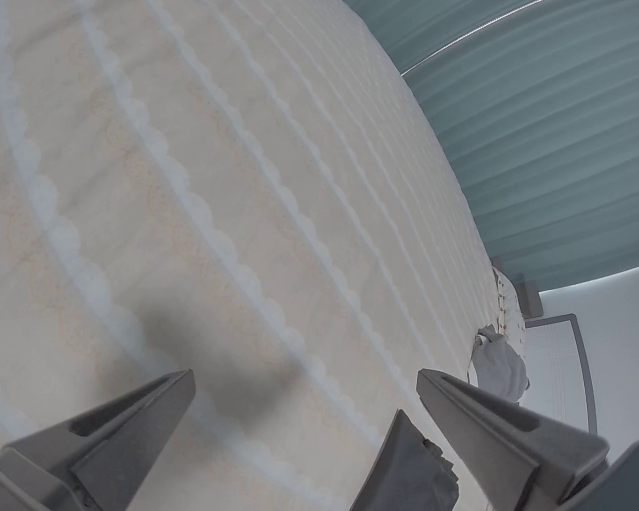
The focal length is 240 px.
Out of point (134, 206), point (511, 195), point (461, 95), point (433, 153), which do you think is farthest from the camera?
point (511, 195)

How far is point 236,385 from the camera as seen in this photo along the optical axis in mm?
133

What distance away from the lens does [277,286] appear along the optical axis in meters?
0.17

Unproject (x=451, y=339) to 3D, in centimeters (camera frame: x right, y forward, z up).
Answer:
(25.6, 42.5, -16.0)

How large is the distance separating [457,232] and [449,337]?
404 millimetres

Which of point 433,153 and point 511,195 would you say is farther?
point 511,195

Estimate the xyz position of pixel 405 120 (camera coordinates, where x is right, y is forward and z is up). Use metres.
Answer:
(0.249, 0.623, 0.384)

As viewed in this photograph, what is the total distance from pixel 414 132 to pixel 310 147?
0.56 metres

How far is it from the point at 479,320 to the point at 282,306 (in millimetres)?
736

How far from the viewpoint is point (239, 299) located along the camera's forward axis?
151 mm

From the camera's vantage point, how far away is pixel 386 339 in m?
0.26

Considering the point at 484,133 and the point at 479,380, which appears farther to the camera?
the point at 484,133

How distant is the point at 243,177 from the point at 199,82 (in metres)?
0.10

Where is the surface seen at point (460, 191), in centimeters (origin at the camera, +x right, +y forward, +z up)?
(64.7, 101.5, 29.3)

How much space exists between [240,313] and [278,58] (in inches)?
12.11

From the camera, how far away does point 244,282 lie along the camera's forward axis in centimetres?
15.7

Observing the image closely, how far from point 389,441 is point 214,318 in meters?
0.23

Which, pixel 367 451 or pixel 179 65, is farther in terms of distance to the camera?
pixel 367 451

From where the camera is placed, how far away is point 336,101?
1.078 ft

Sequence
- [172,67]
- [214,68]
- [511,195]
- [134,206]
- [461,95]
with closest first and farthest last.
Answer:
[134,206] → [172,67] → [214,68] → [461,95] → [511,195]

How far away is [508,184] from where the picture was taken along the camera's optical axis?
4.017 ft

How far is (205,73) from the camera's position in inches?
6.69

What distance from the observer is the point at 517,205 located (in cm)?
125.6
